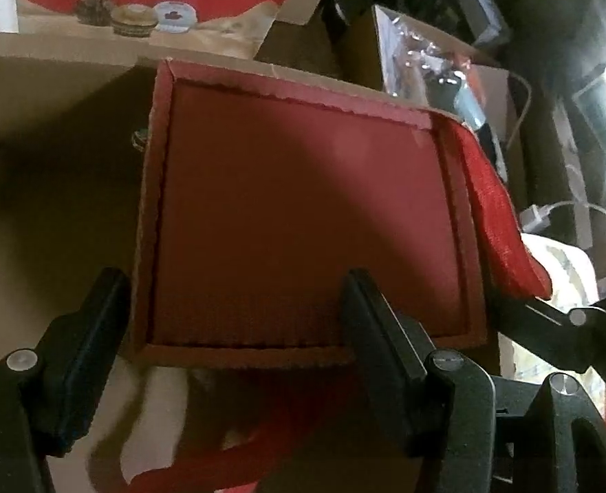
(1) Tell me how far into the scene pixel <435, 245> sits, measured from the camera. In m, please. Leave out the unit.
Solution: 0.154
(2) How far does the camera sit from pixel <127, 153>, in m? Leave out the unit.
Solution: 0.193
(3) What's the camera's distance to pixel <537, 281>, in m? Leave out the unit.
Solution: 0.155
